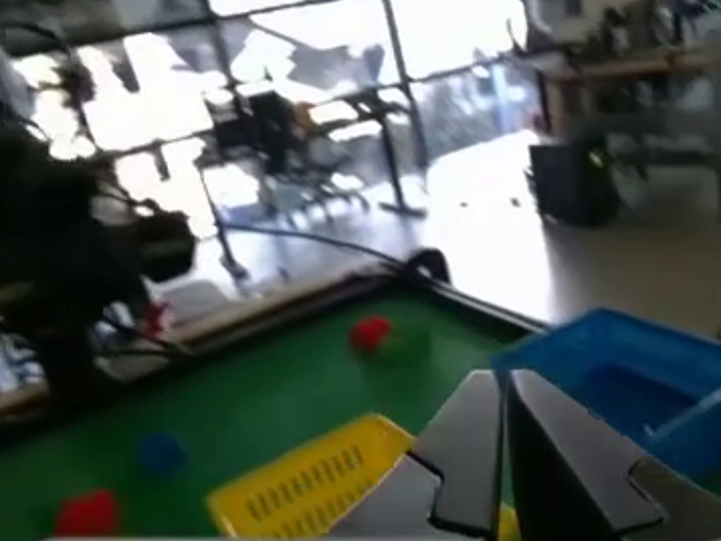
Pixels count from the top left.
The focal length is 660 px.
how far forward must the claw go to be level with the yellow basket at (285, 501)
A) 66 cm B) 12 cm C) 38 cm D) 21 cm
D

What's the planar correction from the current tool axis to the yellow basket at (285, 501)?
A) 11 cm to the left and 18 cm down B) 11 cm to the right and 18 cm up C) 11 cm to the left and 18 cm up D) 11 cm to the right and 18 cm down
A

